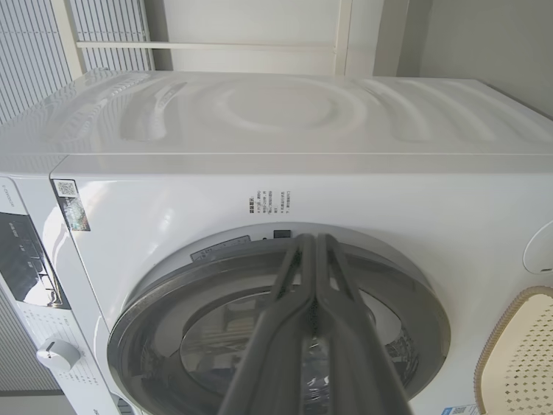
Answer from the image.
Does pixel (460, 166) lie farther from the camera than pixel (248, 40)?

No.

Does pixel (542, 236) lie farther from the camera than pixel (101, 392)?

No.

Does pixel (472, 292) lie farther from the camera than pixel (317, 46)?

No.

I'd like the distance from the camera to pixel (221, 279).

42.2cm.

